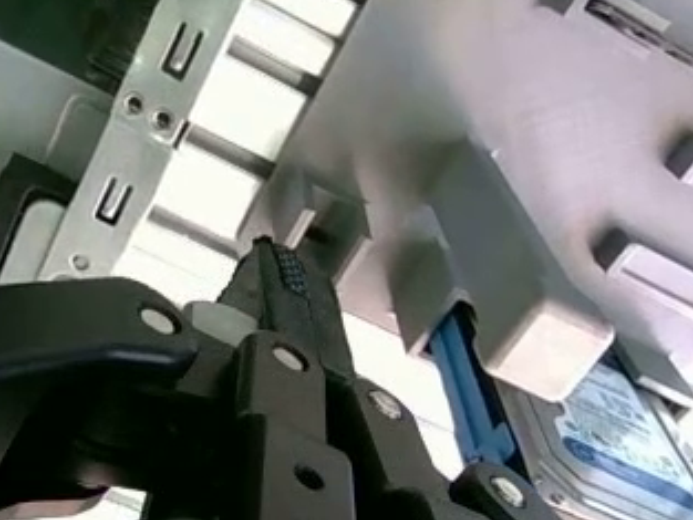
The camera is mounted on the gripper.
distance camera to point (288, 498) - 8.6 cm
point (669, 189)/point (145, 383) farther from lens - point (669, 189)
point (505, 299) vs point (643, 313) nearer - point (505, 299)
point (603, 164) minus point (80, 257) depth - 18.2 cm
point (669, 189) to point (603, 164) dist - 3.1 cm
estimated 3D distance, point (80, 257) to point (643, 313) - 28.9 cm
